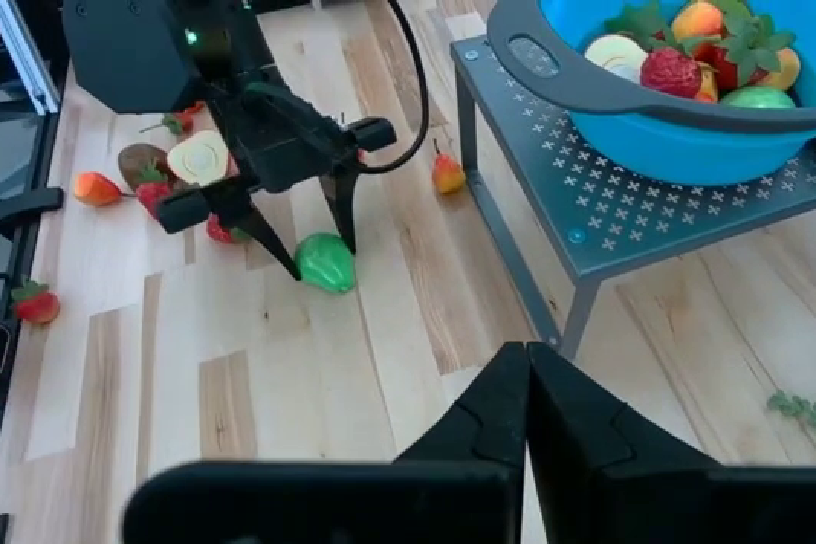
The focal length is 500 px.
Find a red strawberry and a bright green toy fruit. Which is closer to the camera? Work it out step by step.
Red strawberry: at (670, 69), depth ≈ 25.7 cm
Bright green toy fruit: at (323, 257), depth ≈ 40.3 cm
Compare the depths: 25.7 < 40.3
Closer to the camera: red strawberry
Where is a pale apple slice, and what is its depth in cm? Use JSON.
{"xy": [197, 159], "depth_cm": 46.5}
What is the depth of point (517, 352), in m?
0.099
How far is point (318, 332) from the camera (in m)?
0.395
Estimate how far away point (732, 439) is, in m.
0.338
